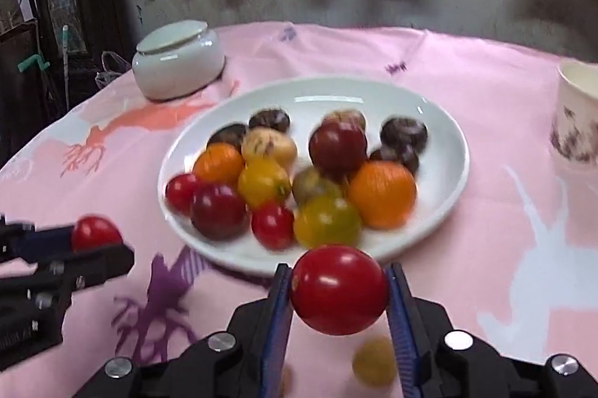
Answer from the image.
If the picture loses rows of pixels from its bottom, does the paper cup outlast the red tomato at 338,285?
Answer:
Yes
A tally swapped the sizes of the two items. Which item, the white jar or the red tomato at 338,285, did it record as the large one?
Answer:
The red tomato
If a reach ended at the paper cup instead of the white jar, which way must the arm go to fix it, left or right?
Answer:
Left
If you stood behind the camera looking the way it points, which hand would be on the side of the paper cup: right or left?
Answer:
Right
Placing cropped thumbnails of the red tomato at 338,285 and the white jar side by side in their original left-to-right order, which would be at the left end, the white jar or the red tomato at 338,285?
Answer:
The white jar
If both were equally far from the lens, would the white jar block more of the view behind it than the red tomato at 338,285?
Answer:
Yes
